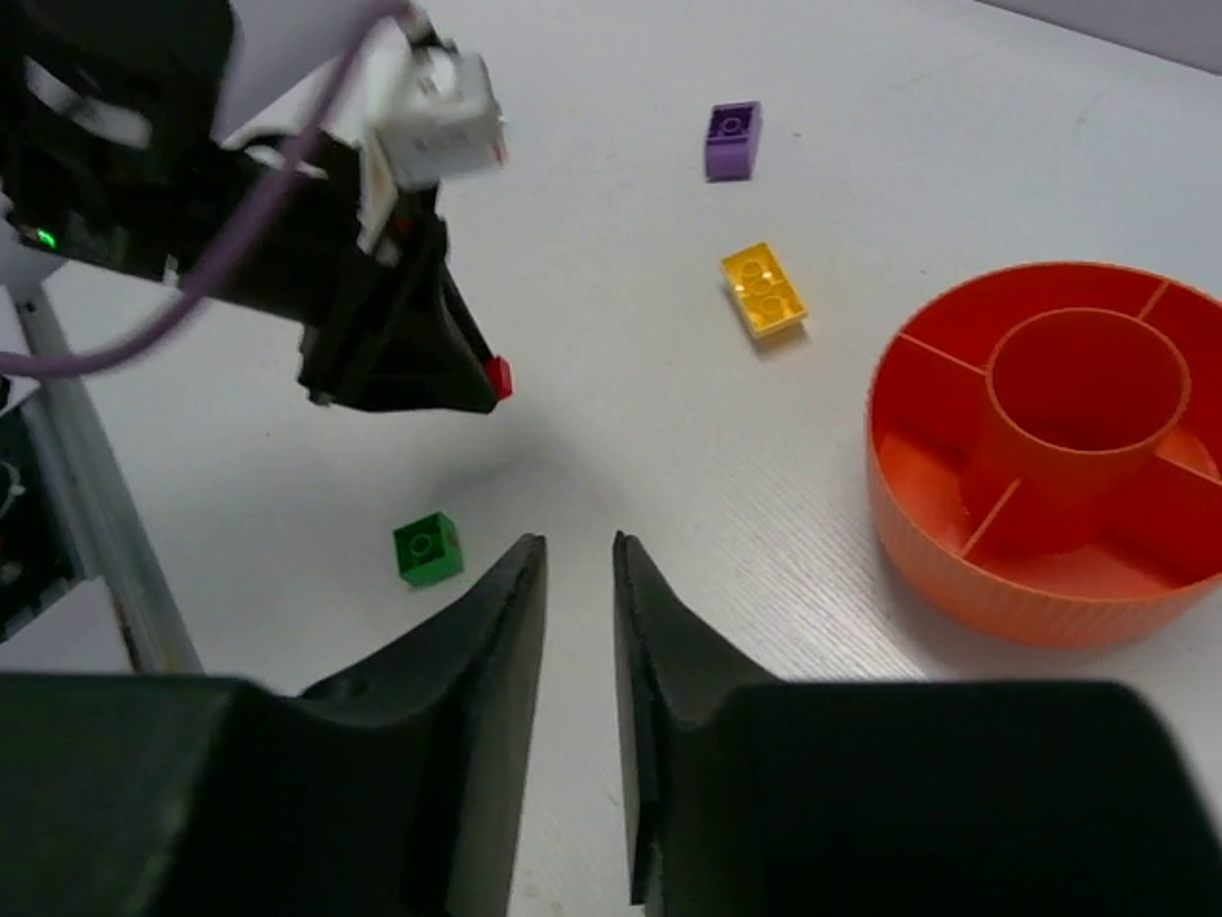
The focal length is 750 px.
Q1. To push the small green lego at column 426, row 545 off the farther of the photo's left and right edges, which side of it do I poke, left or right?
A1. left

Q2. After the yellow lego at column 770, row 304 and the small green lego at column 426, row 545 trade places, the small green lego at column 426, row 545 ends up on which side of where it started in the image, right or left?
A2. right

